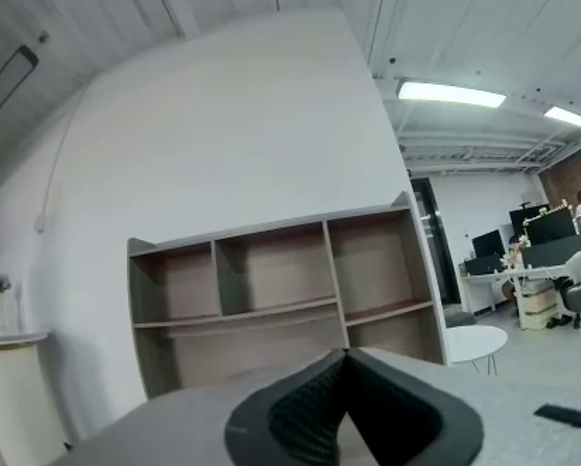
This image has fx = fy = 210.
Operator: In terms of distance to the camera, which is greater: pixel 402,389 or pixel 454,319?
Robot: Pixel 454,319.
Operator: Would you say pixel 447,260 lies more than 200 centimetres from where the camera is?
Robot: Yep.
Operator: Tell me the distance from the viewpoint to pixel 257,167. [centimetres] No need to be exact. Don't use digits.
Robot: Seventy-eight centimetres.
